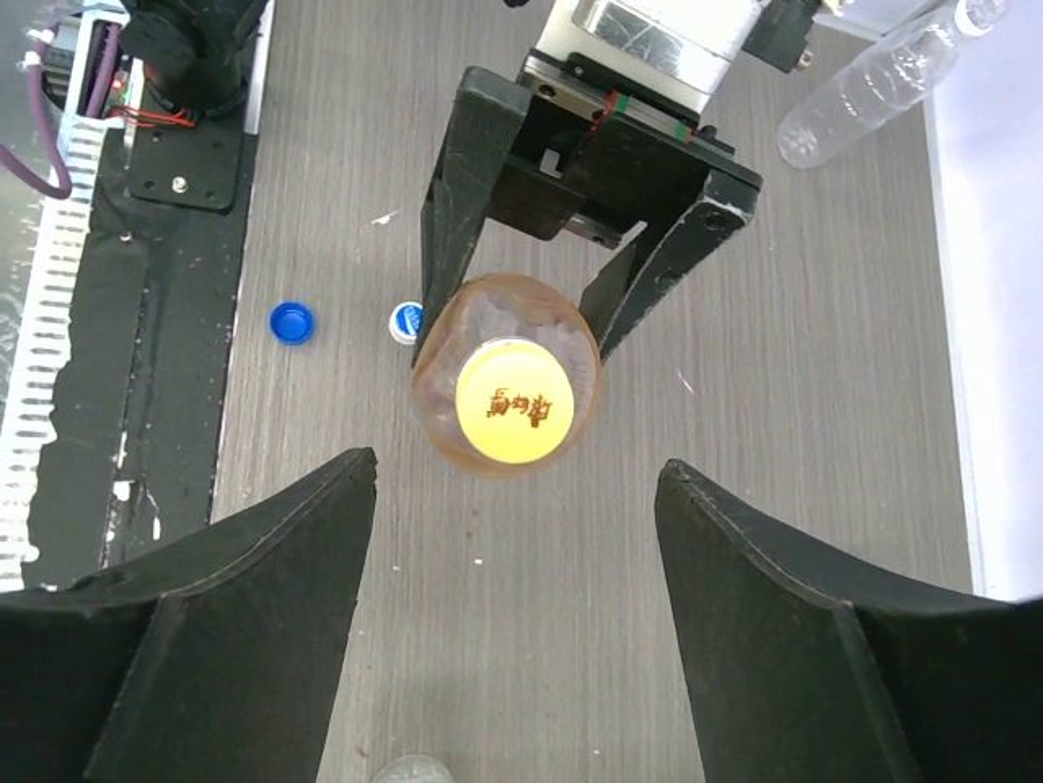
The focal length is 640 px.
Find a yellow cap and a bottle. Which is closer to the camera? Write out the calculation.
Yellow cap: at (515, 406), depth ≈ 15.9 cm
Bottle: at (906, 64), depth ≈ 51.6 cm
Comparison: 15.9 < 51.6
Closer: yellow cap
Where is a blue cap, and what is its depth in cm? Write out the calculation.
Position in the image: (290, 322)
Endpoints: (269, 323), (313, 323)
Span in the image = 313 - 269 = 44 px
True span ≈ 3.1 cm
Distance from the camera = focal length * true span / span in the image = 640 * 3.1 / 44 = 45.1 cm
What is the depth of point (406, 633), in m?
0.46
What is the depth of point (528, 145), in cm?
24.0
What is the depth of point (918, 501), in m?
0.63
